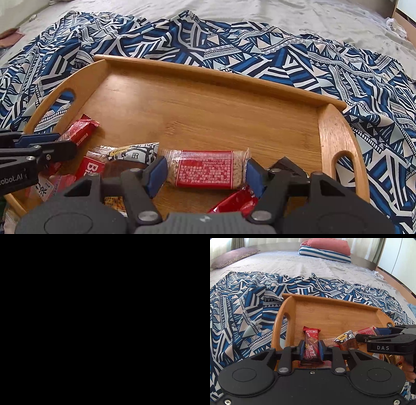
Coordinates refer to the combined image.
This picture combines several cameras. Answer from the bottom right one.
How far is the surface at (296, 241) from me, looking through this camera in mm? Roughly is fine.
1022 millimeters
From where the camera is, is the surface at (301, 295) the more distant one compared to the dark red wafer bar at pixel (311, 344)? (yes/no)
yes
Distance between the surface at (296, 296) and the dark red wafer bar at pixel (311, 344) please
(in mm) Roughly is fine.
147 millimeters
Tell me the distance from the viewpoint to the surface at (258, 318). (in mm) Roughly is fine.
191 millimeters
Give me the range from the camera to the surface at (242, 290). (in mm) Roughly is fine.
275 millimeters
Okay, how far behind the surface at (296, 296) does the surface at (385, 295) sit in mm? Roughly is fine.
249 millimeters
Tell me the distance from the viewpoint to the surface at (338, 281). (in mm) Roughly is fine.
429 millimeters
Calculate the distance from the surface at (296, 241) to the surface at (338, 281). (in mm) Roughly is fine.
1154 millimeters
